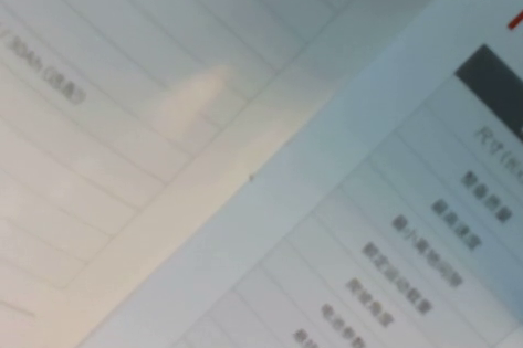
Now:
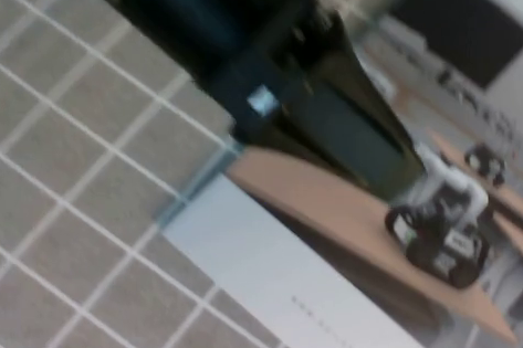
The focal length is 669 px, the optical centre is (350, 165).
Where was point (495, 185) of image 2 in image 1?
out of view
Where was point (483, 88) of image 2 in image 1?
out of view
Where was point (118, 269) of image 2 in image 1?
out of view
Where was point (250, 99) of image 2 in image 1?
moved
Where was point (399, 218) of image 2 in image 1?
out of view
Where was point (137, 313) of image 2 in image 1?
out of view
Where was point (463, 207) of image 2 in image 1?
out of view
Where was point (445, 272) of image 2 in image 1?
out of view
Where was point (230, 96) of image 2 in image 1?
moved
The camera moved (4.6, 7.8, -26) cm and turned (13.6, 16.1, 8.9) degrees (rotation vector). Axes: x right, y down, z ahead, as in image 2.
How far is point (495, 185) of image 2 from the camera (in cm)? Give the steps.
Match in image 1: out of view, so can't triangulate
Estimated depth ≈ 37.9 cm
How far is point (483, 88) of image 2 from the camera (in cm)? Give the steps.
Match in image 1: out of view, so can't triangulate
Estimated depth ≈ 38.8 cm
